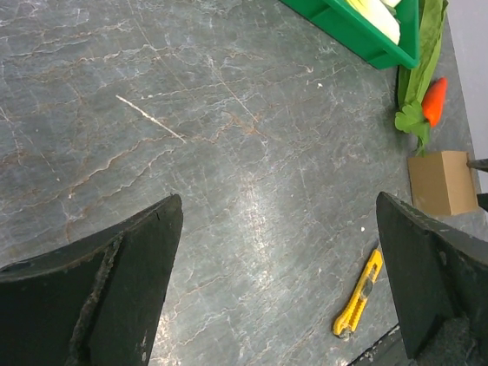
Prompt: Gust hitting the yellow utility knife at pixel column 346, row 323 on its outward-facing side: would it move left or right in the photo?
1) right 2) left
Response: 2

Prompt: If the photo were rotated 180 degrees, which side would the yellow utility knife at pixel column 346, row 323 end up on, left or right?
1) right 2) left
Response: 2

